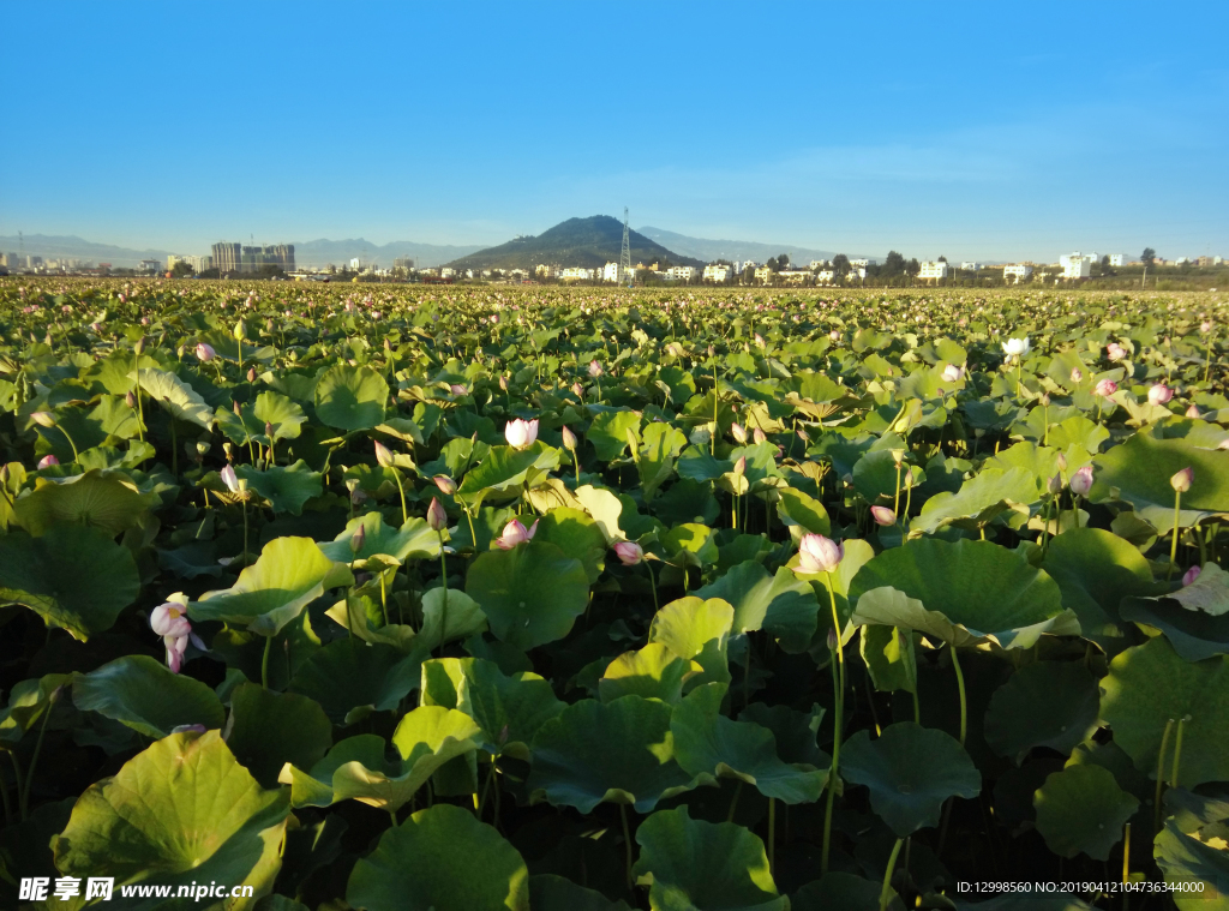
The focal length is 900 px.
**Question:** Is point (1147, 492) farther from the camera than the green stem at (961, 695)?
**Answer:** yes

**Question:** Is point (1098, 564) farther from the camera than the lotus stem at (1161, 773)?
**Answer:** yes

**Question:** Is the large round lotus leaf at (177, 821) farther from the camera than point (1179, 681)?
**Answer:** no

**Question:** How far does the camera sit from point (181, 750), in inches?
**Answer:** It's about 64.5 inches away.

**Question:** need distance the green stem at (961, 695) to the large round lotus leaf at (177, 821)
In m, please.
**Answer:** Best guess: 1.601 meters.

